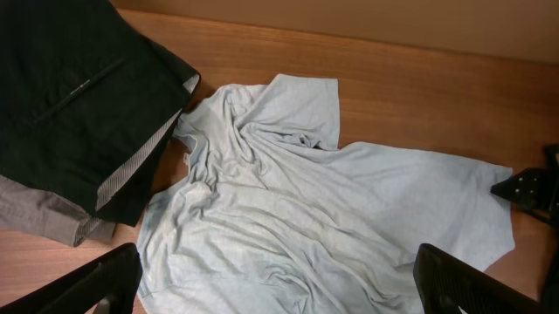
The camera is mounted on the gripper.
Of the surface at column 100, row 32 and the surface at column 502, row 156, the one in front from the camera's view is the surface at column 100, row 32.
Relative to the camera, the surface at column 425, row 61 sits at a depth of 586mm.
The estimated depth of the surface at column 35, row 258 from the camera is 381mm.
Between the surface at column 507, row 119 and the surface at column 460, row 207, the distance is 233mm.
Going straight from the surface at column 35, row 258 to the surface at column 100, row 32 covers 314mm.
Of the surface at column 144, row 157 and the surface at column 460, row 207, the camera is farther from the surface at column 460, row 207.
The surface at column 507, row 119 is at a depth of 582mm.
The vector from the surface at column 425, row 61 to the surface at column 502, row 156 has a length of 244mm.
